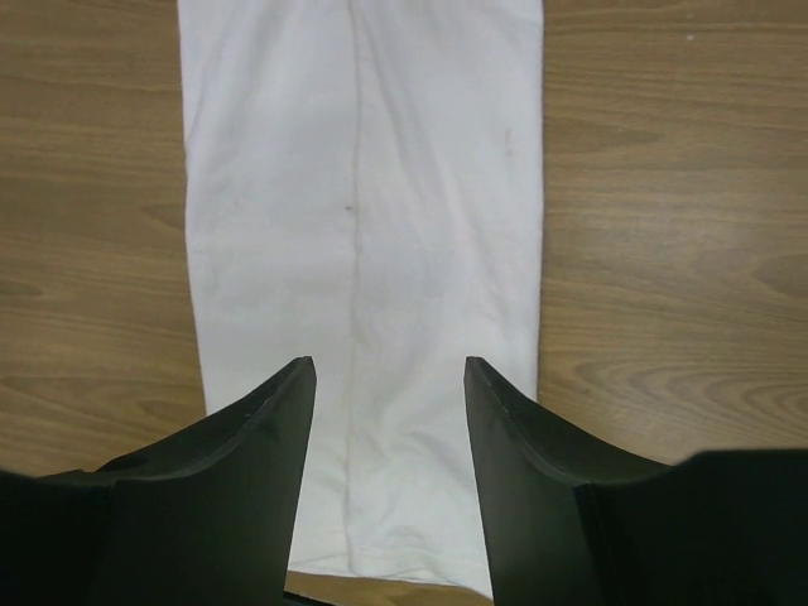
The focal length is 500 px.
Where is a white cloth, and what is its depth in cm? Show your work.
Pixel: (362, 133)
Edges: (192, 297), (537, 297)
Apparent size = 537 - 192 = 345 px
Physical size ~ 22.1 cm
Distance = focal length * physical size / apparent size = 500 * 22.1 / 345 = 32.0 cm
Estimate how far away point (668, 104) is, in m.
0.267
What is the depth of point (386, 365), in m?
0.300
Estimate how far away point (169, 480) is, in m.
0.064
